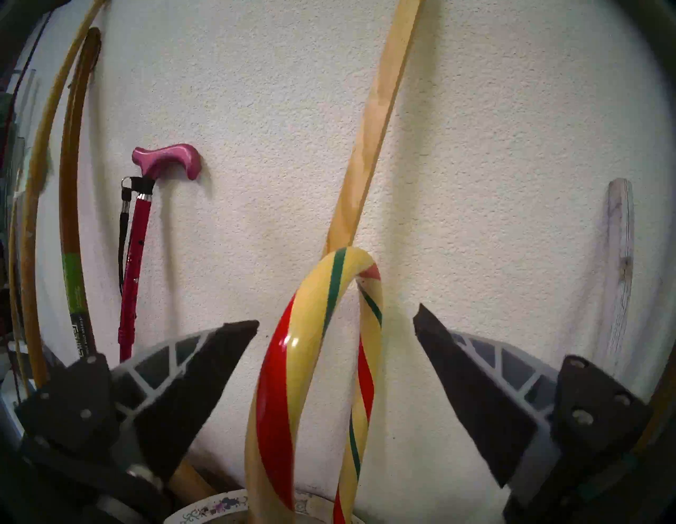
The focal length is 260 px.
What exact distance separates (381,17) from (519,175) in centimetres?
20.7

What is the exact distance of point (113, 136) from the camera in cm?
33.4

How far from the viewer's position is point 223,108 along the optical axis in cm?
28.0

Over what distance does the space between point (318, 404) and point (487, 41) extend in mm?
452

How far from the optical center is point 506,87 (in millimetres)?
206

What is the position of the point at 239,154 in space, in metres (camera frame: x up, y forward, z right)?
(0.119, 0.286, -0.109)

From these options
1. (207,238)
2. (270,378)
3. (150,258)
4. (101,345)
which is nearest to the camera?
(270,378)

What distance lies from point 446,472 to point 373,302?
0.284 m

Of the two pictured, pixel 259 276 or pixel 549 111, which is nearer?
pixel 549 111

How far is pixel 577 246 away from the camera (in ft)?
0.706

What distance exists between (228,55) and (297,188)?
0.183 metres

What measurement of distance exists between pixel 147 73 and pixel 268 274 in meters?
0.338

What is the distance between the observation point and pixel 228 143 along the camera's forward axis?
0.287 m

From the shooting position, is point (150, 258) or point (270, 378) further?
point (150, 258)

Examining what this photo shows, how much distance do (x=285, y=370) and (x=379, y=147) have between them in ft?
0.586

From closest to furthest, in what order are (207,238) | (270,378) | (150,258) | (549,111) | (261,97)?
(270,378)
(549,111)
(261,97)
(207,238)
(150,258)

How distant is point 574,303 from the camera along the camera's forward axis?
8.87 inches

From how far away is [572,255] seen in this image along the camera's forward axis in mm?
218

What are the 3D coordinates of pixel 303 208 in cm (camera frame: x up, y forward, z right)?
(5.4, 27.9, -3.3)

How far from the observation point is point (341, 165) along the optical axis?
26.0 cm

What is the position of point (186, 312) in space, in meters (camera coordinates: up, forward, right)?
(-0.079, 0.353, -0.213)

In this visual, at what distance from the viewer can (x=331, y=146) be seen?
259 mm

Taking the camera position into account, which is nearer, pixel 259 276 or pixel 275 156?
pixel 275 156
